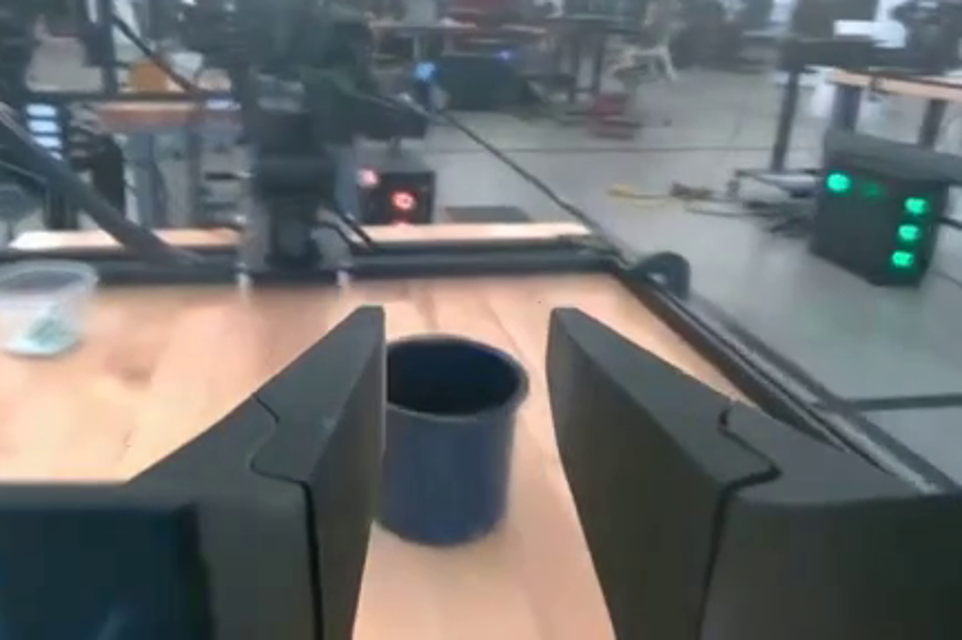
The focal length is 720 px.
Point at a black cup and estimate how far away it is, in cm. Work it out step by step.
Pixel: (455, 382)
Opposite edges: (449, 543), (457, 340)
Size in pixels = √((457 − 449)² + (543 − 340)²) = 203 px
True size ≈ 12.4 cm
Depth = focal length × true size / size in pixels = 720 × 12.4 / 203 = 44.0 cm
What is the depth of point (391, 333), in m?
0.678
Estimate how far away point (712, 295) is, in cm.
315.1
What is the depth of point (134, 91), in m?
2.174
